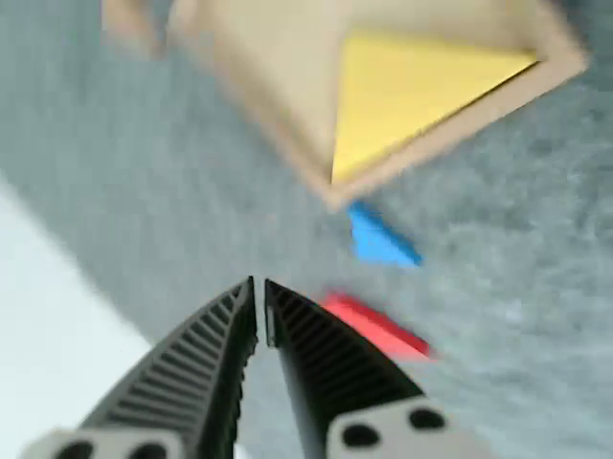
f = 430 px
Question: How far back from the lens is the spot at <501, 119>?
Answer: Approximately 165 millimeters

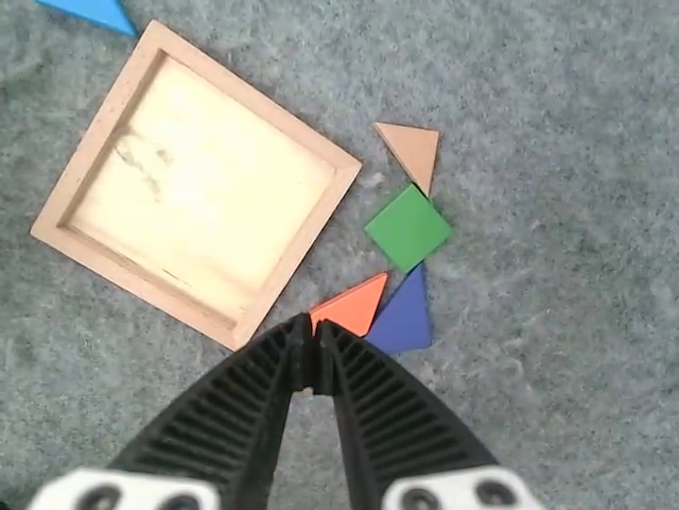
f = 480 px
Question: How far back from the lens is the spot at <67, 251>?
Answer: Approximately 251 millimeters

